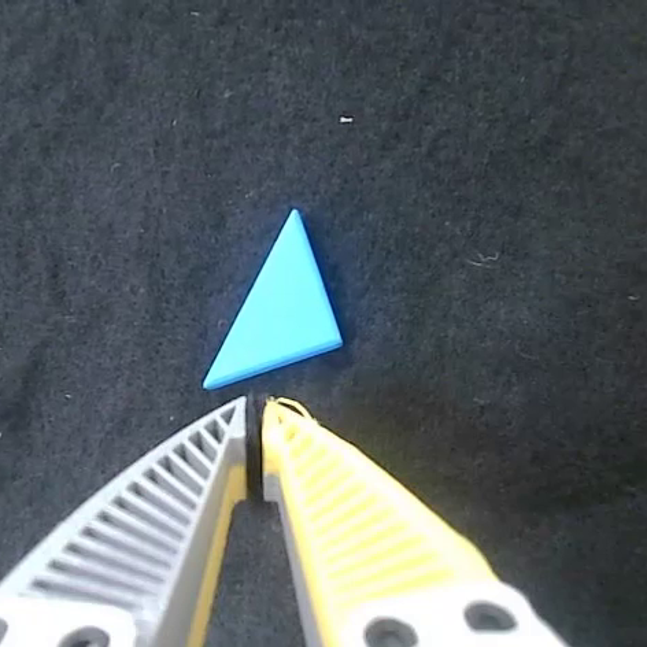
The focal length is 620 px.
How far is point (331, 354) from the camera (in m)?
0.145
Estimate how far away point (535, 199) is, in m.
0.143
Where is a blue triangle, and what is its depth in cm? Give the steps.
Pixel: (276, 306)
Edge pixels: (247, 297), (340, 345)
Size in pixels = √((340 − 247)² + (345 − 297)²) = 105 px
Real size ≈ 2.4 cm
Distance from the camera = focal length × real size ÷ size in pixels = 620 × 2.4 ÷ 105 = 14.2 cm
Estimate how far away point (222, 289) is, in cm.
15.3
